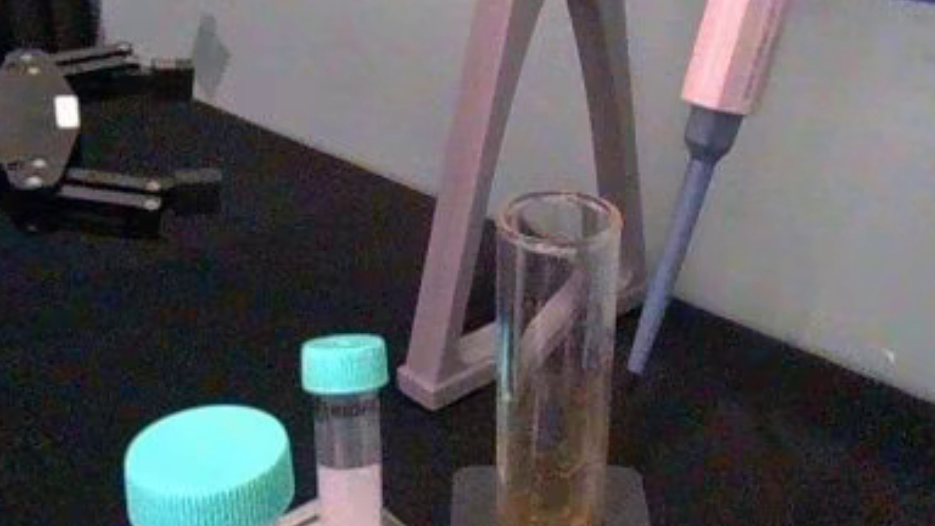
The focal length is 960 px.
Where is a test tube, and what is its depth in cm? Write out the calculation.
Pixel: (544, 381)
Edge pixels: (497, 440), (607, 440)
Apparent size = 607 - 497 = 110 px
Physical size ≈ 1.5 cm
Depth = focal length · physical size / apparent size = 960 · 1.5 / 110 = 13.1 cm
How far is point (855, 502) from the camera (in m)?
0.38
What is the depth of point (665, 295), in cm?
33.5
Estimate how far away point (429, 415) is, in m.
0.43
